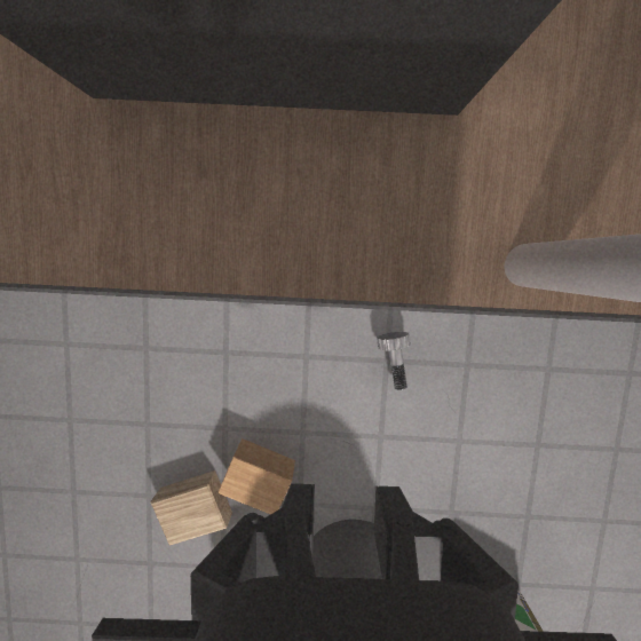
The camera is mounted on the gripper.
I'd like to know which is nearer the camera: the surface at (x=294, y=73) or the block at (x=258, y=477).
the block at (x=258, y=477)

How far is the bolt at (x=395, y=347) from where the picture was taken? Roughly is fine. Spell it out.
nine inches

Distance from camera: which is greater, the surface at (x=147, y=37) or the surface at (x=528, y=227)?
the surface at (x=528, y=227)

Estimate the distance that separates the bolt at (x=395, y=347) and the block at (x=258, y=477). Roughly is fine. Spell it out.
four inches

what's the real distance the surface at (x=528, y=227) to the surface at (x=555, y=548)
Roughly is fine. Spell it out.
twenty-eight inches

Not the pixel distance, the real one: how far is the surface at (x=294, y=73) from the surface at (x=202, y=418)? Roughly is fine. Spell it out.
twenty-four inches

